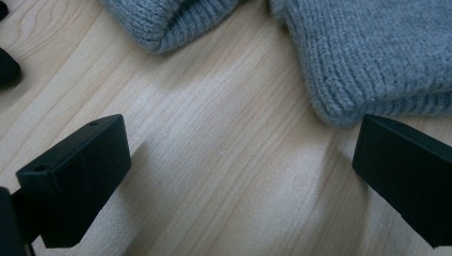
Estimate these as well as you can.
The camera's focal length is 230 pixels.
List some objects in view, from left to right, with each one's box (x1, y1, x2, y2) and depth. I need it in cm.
black object: [0, 115, 131, 255], 5.8 cm
black object: [0, 48, 20, 87], 10.5 cm
gray knitted sweater: [102, 0, 452, 127], 9.1 cm
black object: [353, 115, 452, 247], 7.0 cm

